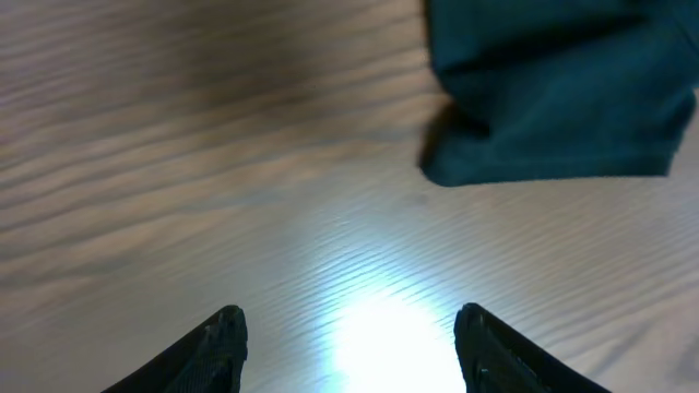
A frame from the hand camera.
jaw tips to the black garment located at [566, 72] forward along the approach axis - 6.1 in
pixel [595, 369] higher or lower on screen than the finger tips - lower
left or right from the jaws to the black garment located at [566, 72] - right
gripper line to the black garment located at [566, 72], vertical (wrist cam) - up by 1.8 in
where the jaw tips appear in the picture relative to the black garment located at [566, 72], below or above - below
